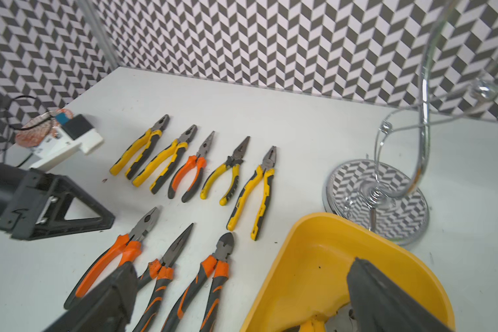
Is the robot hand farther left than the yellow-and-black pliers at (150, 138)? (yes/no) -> no
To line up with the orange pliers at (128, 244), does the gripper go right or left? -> left
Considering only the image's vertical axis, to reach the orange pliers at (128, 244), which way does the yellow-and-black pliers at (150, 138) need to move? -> down
